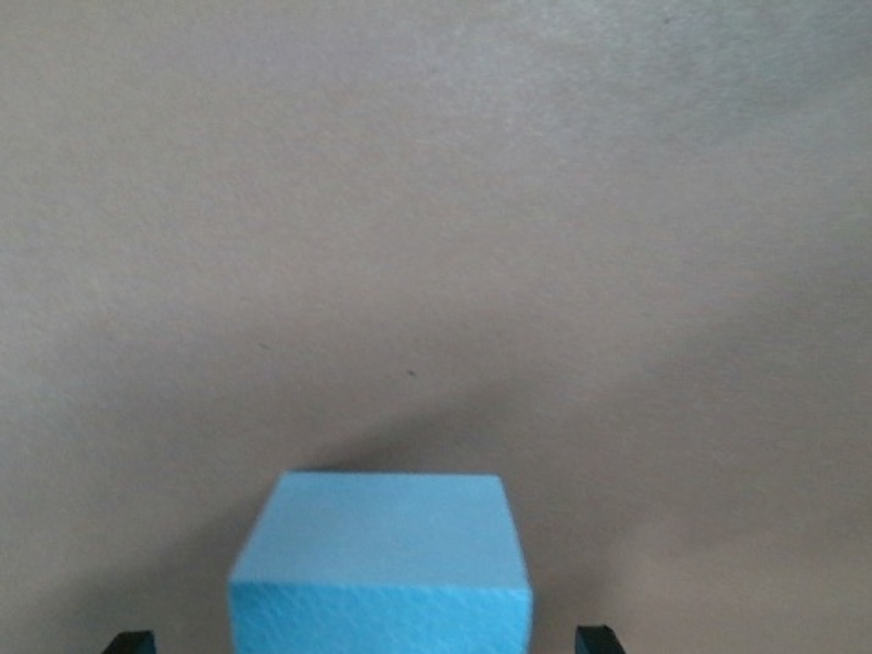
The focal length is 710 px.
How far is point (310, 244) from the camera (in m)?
0.180
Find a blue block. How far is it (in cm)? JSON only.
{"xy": [383, 599], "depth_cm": 13.2}
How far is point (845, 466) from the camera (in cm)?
19.3
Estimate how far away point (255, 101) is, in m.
0.171
